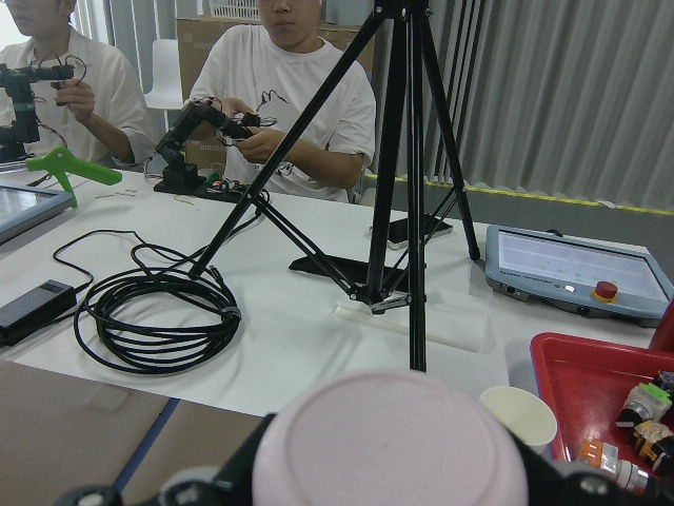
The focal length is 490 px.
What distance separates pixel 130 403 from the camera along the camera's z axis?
44.8cm

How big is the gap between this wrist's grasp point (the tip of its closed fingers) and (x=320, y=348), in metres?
0.50

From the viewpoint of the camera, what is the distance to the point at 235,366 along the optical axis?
0.61 m

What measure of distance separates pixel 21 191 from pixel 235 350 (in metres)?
0.62

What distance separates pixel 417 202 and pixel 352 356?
25.3 centimetres

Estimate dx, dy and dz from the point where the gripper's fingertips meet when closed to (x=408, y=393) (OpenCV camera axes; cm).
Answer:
(0.7, -2.0, -3.0)

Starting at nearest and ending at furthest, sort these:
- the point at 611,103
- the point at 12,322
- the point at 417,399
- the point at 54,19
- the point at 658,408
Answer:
the point at 417,399
the point at 658,408
the point at 12,322
the point at 54,19
the point at 611,103

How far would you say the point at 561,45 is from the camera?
112.13 inches

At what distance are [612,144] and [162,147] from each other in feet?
9.45

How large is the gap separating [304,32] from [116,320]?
963 millimetres

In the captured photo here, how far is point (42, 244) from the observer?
838mm

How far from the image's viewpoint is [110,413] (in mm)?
436

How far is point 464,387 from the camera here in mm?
604

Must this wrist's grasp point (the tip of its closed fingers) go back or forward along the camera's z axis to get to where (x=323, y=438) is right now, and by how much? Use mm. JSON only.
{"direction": "back", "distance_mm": 43}

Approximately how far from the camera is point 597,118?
117.60 inches

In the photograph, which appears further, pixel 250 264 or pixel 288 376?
pixel 250 264

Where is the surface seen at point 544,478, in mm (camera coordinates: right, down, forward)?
(54, 59, 127)

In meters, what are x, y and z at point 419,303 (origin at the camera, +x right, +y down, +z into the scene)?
(0.077, 0.048, 0.471)

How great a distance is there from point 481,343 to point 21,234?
794 mm

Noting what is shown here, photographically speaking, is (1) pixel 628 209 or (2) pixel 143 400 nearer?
(2) pixel 143 400

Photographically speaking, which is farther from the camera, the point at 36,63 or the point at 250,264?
the point at 36,63

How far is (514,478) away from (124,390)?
1.418ft

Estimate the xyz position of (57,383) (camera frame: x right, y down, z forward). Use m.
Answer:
(-0.267, 0.123, 0.462)

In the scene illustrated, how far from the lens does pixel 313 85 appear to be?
1378 mm

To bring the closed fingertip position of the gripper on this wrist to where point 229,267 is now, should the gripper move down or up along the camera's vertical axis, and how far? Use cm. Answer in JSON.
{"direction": "up", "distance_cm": 3.4}

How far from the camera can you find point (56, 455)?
39.6 centimetres

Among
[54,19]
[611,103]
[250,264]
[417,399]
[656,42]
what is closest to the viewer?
[417,399]
